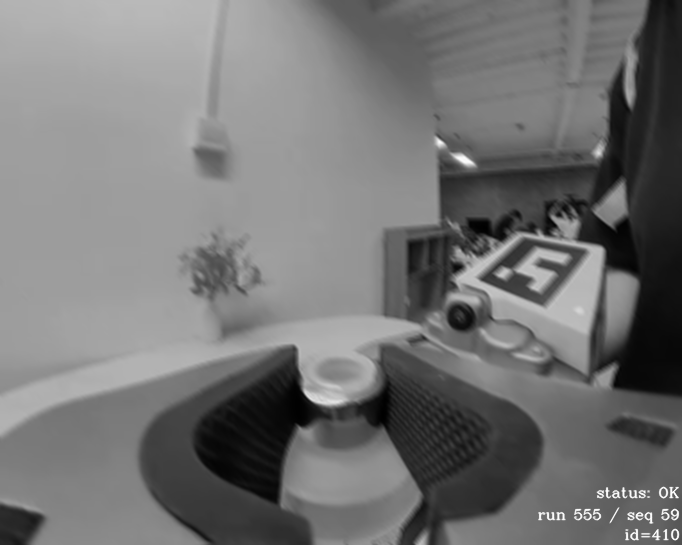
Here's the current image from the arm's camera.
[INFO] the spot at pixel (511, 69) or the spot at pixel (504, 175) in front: the spot at pixel (511, 69)
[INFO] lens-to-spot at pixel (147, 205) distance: 0.6 m
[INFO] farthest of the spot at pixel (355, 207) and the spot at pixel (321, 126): the spot at pixel (355, 207)
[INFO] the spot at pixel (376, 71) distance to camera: 1.3 m
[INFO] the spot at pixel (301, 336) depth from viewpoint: 0.9 m
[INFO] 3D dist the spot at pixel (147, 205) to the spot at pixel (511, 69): 3.3 m
